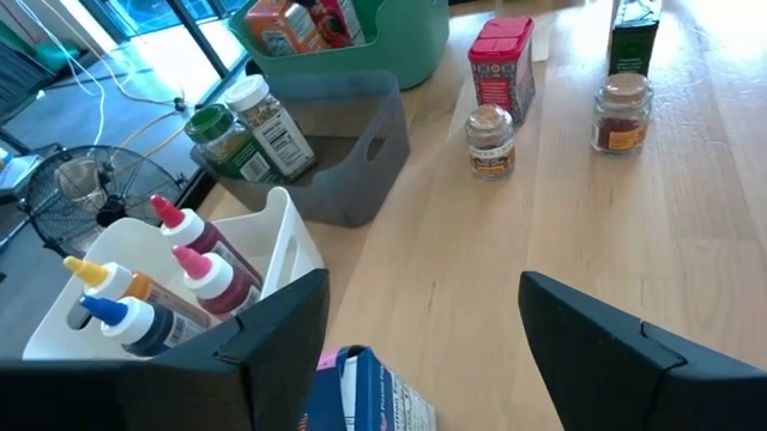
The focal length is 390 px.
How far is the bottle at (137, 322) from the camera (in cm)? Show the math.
True size ~ 3.1 cm
Endpoints: (124, 350), (147, 304)
Size in pixels = sqrt((147 - 124)**2 + (350 - 304)**2) = 51 px
Distance from the camera = focal length * true size / size in pixels = 390 * 3.1 / 51 = 23.7 cm
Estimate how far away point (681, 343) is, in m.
0.07
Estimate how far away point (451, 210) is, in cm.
34.9
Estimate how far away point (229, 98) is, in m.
0.38
